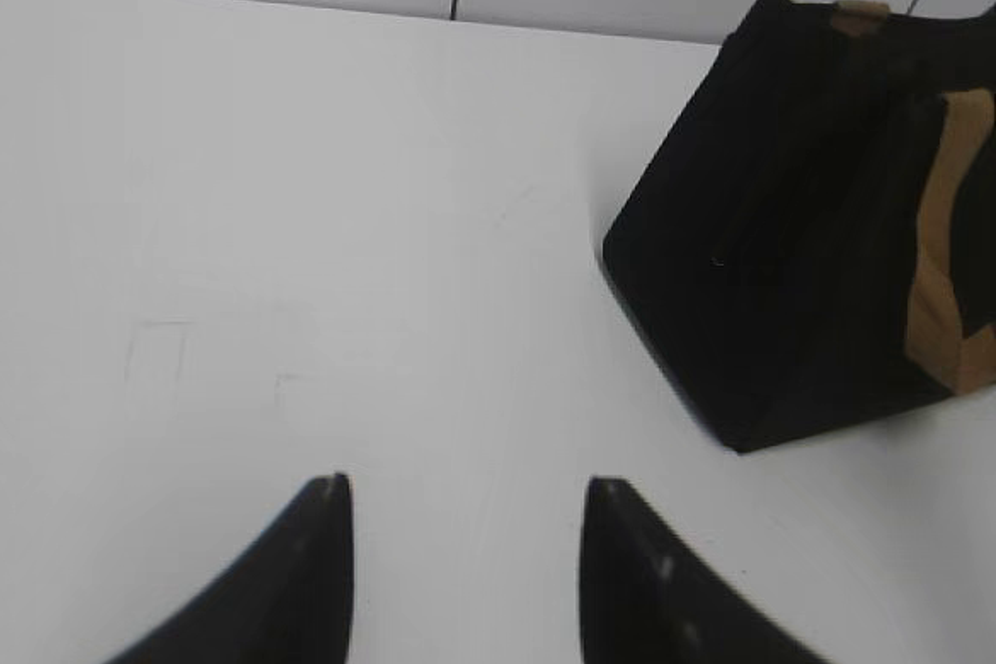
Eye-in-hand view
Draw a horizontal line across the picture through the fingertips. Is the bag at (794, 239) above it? yes
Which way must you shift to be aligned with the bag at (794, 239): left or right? right
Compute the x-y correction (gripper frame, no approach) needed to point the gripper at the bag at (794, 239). right 13.9 cm, then down 2.2 cm
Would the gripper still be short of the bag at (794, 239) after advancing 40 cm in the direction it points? no
